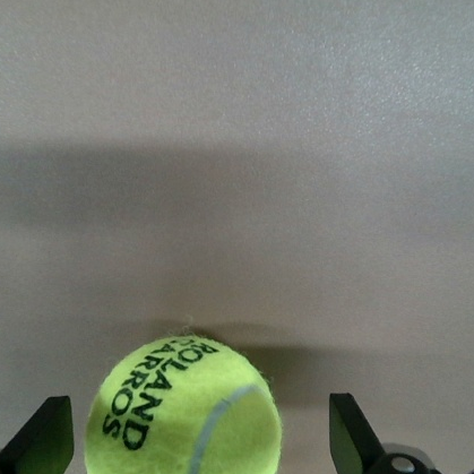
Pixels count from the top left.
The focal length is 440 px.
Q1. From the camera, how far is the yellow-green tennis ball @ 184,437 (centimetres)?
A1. 11.5 centimetres

